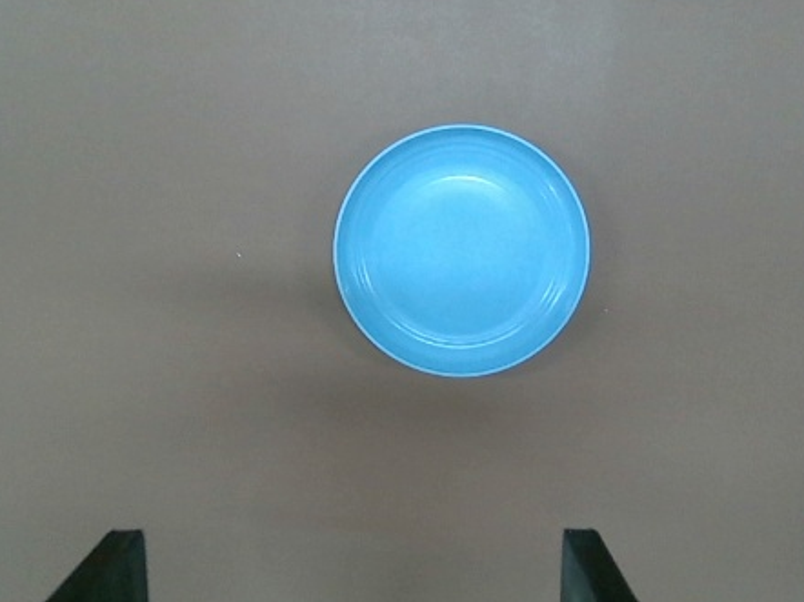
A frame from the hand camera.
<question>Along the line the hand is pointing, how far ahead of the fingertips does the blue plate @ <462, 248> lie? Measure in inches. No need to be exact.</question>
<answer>Something like 16 in.</answer>
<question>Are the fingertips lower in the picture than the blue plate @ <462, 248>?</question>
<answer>Yes.</answer>
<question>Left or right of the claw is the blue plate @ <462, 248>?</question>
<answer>Right!</answer>
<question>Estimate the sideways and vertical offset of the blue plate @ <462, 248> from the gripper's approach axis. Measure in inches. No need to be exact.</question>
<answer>Move the gripper 2 in right and 2 in up.</answer>
